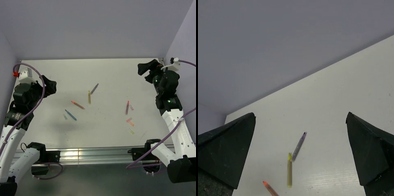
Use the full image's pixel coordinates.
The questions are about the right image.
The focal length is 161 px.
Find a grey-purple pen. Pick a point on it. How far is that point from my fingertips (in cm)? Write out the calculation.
Where the fingertips would meet: pixel (300, 117), depth ≈ 14.9 cm
Grey-purple pen: pixel (298, 146), depth ≈ 54.6 cm
Ahead = object depth - fingertip depth = 54.6 - 14.9 = 39.7 cm
Right of the fingertips ≈ -1.9 cm
Down from the fingertips ≈ 14.9 cm
Total distance = √(ahead² + right² + down²) = √(39.7² + (-1.9)² + 14.9²) = 42.4 cm
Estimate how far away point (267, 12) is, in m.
0.47
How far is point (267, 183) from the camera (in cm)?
55.5
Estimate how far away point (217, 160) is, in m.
0.09
